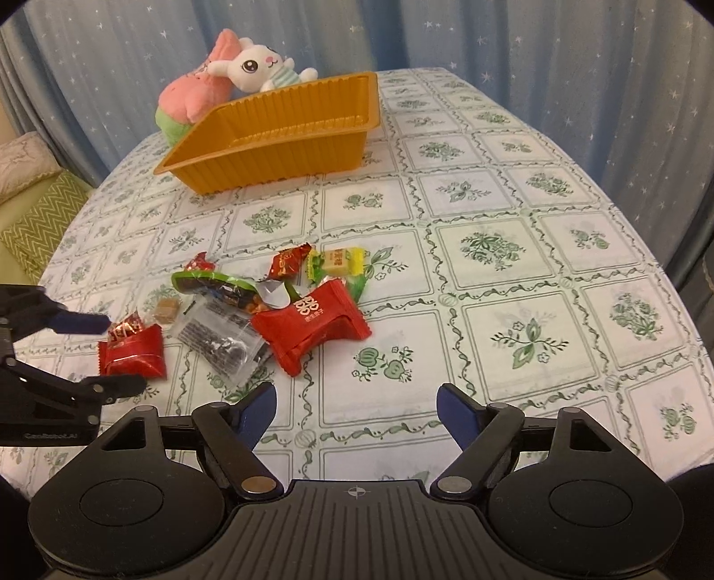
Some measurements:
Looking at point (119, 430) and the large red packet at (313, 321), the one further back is the large red packet at (313, 321).
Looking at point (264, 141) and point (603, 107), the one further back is point (603, 107).
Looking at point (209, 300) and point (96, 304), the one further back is point (96, 304).
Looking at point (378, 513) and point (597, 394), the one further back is point (597, 394).
